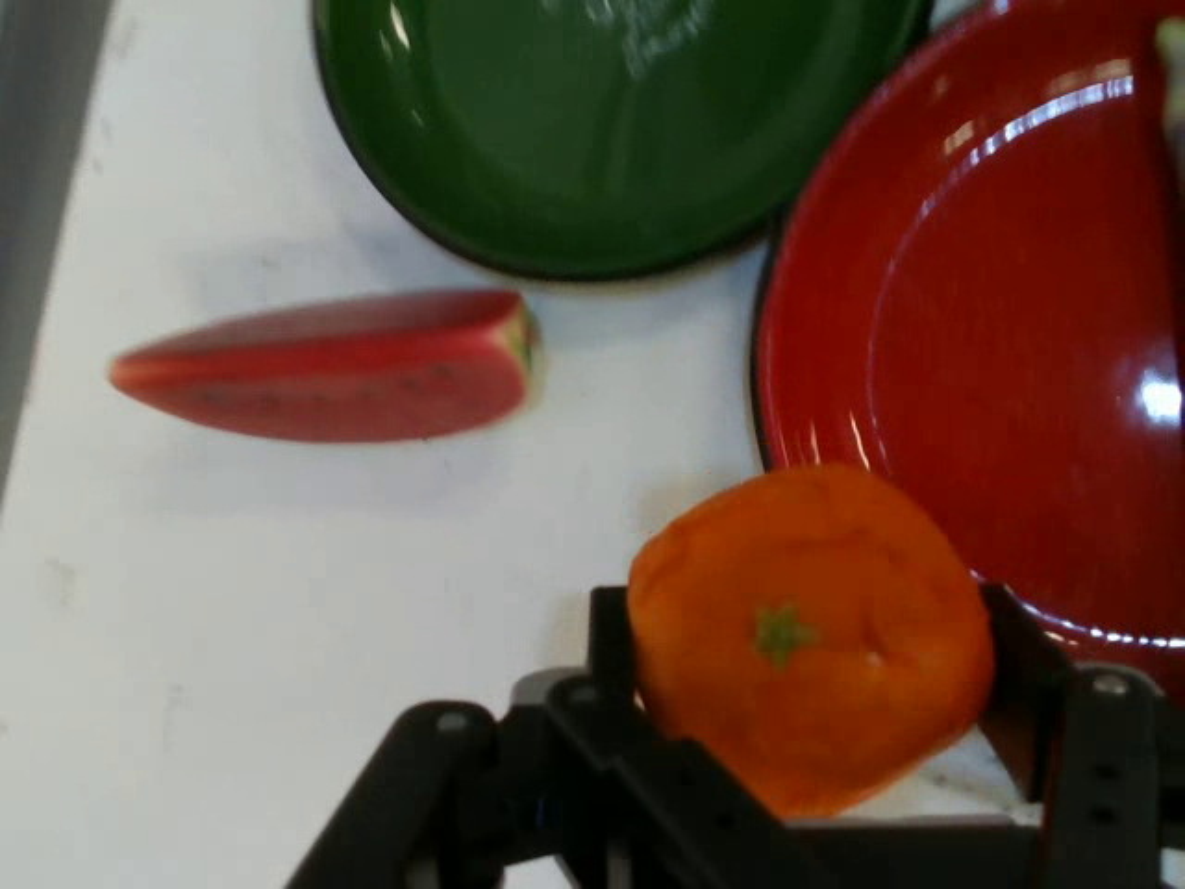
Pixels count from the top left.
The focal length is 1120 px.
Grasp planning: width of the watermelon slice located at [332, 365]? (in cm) About 5.1 cm across.
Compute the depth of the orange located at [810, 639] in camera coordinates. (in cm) The camera is 15.1 cm from the orange located at [810, 639].
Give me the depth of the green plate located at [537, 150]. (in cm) Its depth is about 41.5 cm.
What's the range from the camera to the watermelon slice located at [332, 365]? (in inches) The depth is 14.3 in.
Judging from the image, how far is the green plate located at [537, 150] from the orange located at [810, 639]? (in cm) It comes to 30.0 cm.
